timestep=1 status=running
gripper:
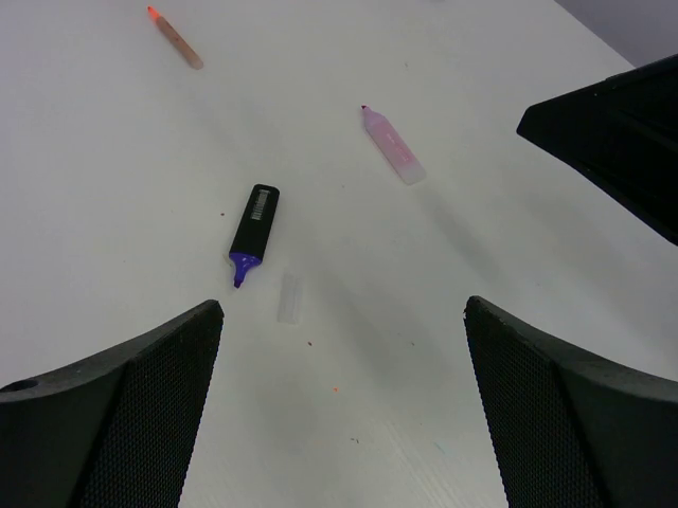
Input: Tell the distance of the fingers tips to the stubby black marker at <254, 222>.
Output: 21.6 cm.
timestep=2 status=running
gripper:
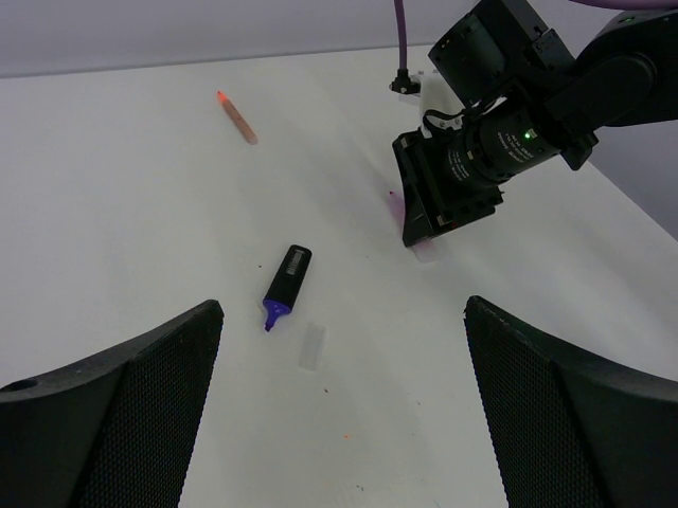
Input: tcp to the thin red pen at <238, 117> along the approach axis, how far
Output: 39.0 cm.
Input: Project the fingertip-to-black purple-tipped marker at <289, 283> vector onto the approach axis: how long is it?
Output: 14.7 cm.
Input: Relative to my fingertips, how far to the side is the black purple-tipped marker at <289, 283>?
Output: Left by 5.0 cm.
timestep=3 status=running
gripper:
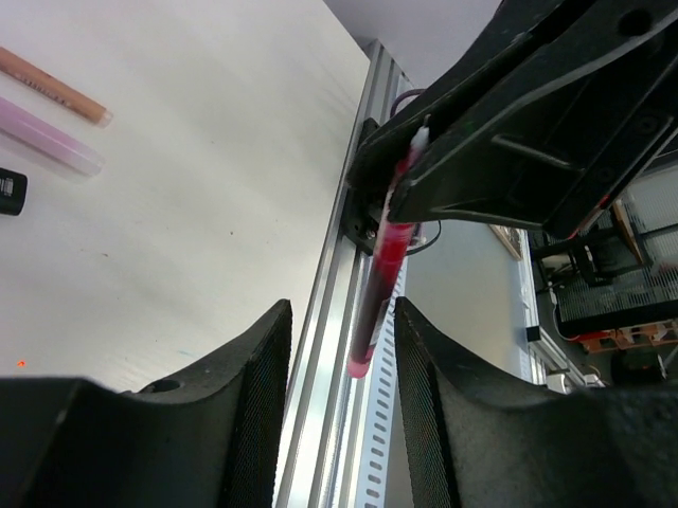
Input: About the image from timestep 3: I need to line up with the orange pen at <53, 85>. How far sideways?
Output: Left by 17.4 cm.
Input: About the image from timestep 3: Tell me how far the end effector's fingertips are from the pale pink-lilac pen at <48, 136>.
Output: 20.4 cm.
